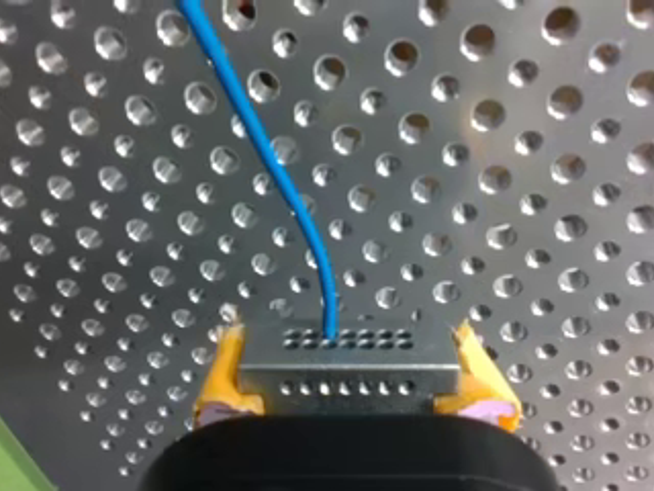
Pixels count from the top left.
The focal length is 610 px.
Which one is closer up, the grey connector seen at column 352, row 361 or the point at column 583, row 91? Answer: The grey connector seen at column 352, row 361.
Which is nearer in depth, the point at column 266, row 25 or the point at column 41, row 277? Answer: The point at column 266, row 25.
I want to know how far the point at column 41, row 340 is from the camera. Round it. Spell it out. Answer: Twenty-six centimetres.
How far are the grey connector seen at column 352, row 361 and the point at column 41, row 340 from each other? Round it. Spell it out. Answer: Nineteen centimetres.
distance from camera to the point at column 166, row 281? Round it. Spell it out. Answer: Twenty-three centimetres.
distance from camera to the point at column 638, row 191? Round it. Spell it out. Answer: Eighteen centimetres.
